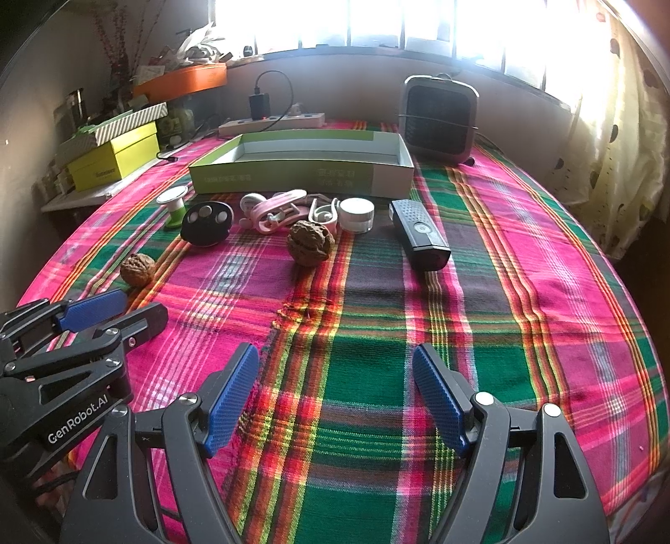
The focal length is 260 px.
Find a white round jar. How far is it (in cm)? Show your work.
Pixel: (356, 214)
Endpoints: (338, 216), (374, 216)
Span in the image = 374 - 338 = 36 px
True span ~ 2.7 cm
Depth = focal length * true span / span in the image = 260 * 2.7 / 36 = 19.5 cm
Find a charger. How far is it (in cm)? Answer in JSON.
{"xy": [259, 106], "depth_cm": 48.6}
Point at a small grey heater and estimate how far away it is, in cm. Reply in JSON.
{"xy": [439, 121], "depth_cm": 29.3}
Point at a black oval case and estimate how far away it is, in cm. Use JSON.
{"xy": [207, 222], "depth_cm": 18.4}
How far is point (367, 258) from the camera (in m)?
0.177
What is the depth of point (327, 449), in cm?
9.1
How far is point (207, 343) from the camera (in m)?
0.127
